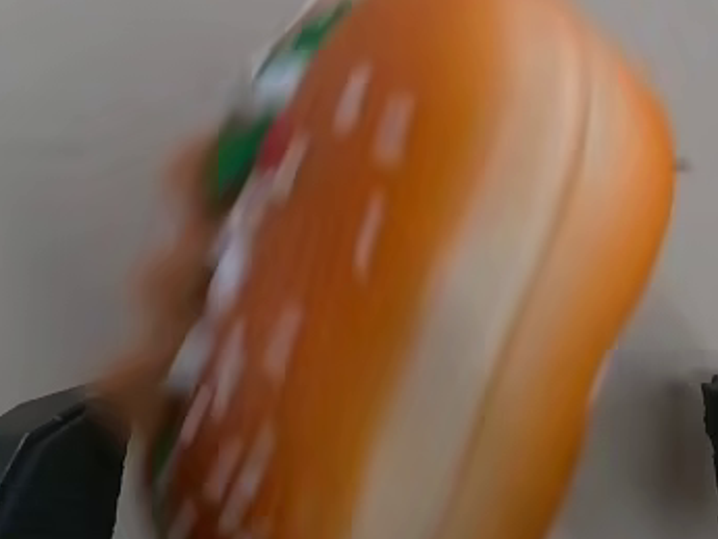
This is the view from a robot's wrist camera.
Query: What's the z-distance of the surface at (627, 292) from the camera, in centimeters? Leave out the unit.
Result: 7.6
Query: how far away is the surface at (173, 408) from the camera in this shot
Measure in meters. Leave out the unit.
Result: 0.079
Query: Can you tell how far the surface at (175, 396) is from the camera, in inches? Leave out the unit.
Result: 3.1
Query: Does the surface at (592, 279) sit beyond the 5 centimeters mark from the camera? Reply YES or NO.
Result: YES
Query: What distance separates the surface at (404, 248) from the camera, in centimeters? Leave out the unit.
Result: 6.7
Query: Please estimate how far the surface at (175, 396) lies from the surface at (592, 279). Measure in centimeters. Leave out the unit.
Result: 4.1
